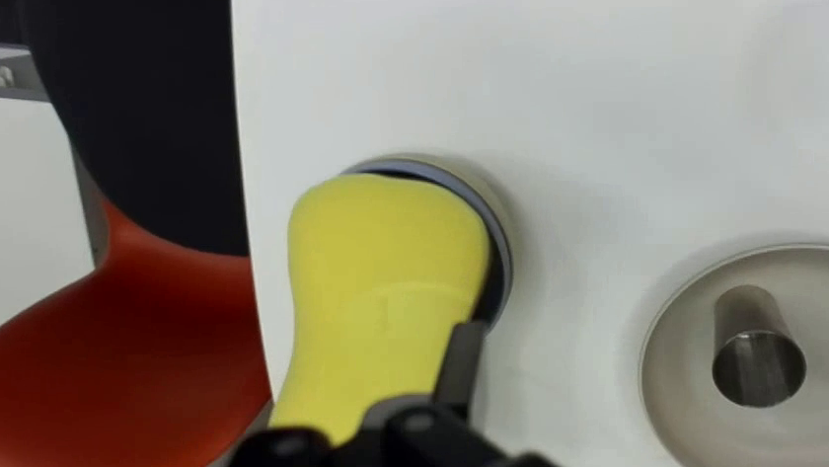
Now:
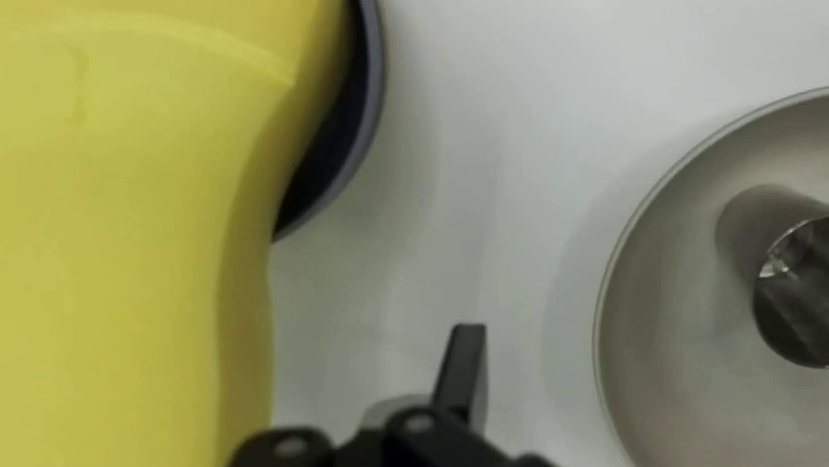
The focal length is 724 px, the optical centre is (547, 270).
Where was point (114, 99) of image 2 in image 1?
[401, 319]
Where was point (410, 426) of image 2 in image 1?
on the gripper
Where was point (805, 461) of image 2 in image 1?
[785, 446]
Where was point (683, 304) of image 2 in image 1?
[698, 356]
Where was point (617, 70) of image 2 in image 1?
[646, 224]
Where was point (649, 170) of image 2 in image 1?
[672, 278]
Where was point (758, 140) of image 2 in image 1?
[729, 268]
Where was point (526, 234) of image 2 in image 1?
[601, 316]
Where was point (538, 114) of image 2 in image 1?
[602, 250]
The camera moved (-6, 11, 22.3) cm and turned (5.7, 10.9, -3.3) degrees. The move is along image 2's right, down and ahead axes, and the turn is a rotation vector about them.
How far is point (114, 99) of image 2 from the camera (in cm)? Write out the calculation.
Same point in image 1: (401, 319)
Lens distortion: small
Corrected for the turn = (401, 319) rotated by (-5.7, -10.9, 3.3) degrees = (242, 384)
Parallax in y = 384 - 99 = 285 px
Pixels from centre = 384 - 270 = 114 px
Depth = (focal length × move down - pixels from centre × move ahead) / parallax = (724 × 11 - 114 × 22.3) / 285 = (7964 - 2542.2) / 285 = 5421.8 / 285 = 19.0 cm
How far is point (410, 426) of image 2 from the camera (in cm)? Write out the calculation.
Same point in image 1: it moves with the camera, so can't triangulate
Depth by eye ≈ 11.4 cm
